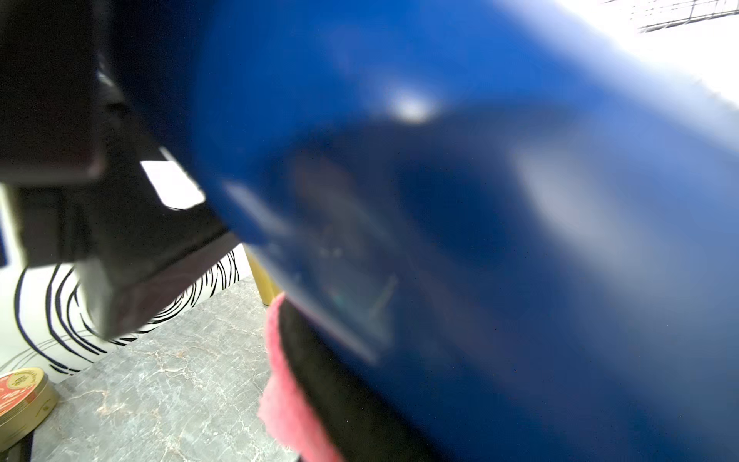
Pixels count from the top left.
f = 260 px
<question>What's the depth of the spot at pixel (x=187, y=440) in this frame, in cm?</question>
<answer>28.1 centimetres</answer>
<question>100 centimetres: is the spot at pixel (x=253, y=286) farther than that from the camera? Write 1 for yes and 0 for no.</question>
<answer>0</answer>
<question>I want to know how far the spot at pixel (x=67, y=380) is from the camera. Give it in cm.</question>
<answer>37.9 centimetres</answer>
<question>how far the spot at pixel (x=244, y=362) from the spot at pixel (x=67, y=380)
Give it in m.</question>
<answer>0.272 metres</answer>
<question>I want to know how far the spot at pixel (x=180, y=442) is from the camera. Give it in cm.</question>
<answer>28.0 centimetres</answer>
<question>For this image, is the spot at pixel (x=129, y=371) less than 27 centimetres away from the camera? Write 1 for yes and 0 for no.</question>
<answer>0</answer>
